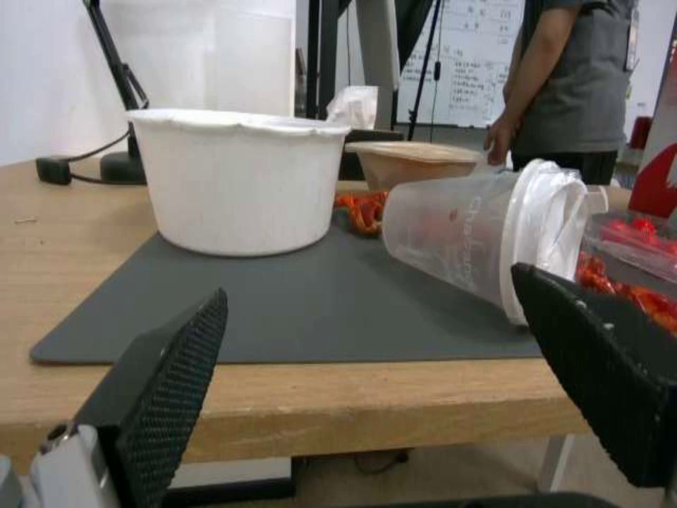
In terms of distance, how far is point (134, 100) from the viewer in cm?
58.1

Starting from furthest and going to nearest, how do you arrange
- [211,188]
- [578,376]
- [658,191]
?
[658,191], [211,188], [578,376]

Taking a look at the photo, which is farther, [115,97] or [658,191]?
[115,97]

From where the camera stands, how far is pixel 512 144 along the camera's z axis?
1155 millimetres

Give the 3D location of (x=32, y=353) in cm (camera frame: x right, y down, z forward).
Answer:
(-16.6, 3.9, 18.1)

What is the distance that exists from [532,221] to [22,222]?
48.6 cm

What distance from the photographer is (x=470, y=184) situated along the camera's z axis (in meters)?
0.262

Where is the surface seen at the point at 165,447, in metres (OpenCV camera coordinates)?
(-0.041, 0.033, 0.079)

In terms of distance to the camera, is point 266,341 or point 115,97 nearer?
point 266,341

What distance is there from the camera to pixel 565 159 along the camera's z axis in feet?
3.420

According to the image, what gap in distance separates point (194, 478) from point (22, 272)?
908mm

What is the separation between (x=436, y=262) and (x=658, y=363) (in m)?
0.207

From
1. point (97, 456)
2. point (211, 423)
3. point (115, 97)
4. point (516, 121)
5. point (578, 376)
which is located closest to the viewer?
point (97, 456)

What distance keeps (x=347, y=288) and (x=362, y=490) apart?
978 mm

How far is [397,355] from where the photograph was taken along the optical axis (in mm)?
210

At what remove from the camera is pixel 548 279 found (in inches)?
4.01

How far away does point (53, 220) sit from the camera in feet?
1.225

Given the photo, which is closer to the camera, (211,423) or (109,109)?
(211,423)

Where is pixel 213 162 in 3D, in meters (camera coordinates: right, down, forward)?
(-0.105, -0.058, 0.279)

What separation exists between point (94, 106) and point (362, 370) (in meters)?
0.796

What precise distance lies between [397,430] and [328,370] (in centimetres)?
4.5

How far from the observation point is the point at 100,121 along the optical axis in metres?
0.722

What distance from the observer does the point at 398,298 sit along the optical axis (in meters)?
0.276
